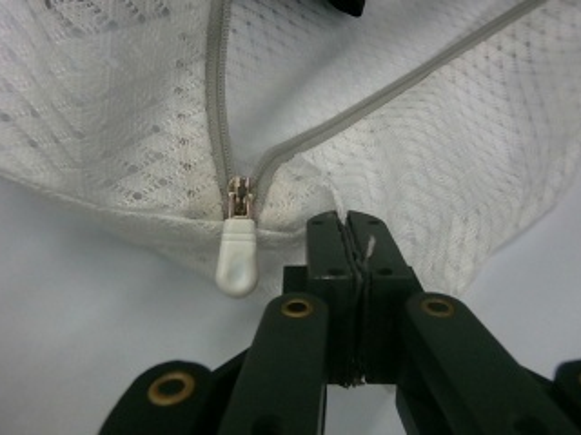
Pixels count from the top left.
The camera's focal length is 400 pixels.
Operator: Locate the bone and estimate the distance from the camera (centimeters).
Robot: not visible
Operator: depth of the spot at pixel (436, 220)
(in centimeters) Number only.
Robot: 13.6
